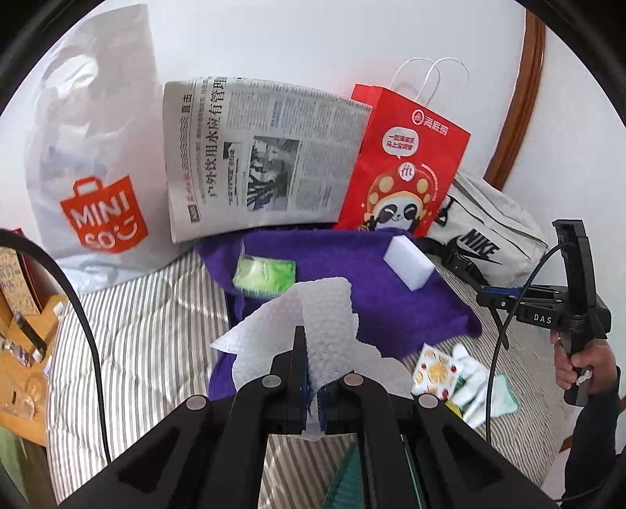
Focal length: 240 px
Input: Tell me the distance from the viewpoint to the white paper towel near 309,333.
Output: Roughly 9.9 cm from the viewpoint.
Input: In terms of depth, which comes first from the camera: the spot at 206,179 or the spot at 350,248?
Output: Pretty sure it's the spot at 206,179.
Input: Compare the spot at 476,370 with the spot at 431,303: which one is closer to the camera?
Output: The spot at 476,370.
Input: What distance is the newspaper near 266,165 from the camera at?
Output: The newspaper near 266,165 sits about 28.7 cm away.
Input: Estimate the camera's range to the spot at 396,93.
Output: About 25.2 cm from the camera.
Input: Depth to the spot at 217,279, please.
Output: Around 25.2 cm.
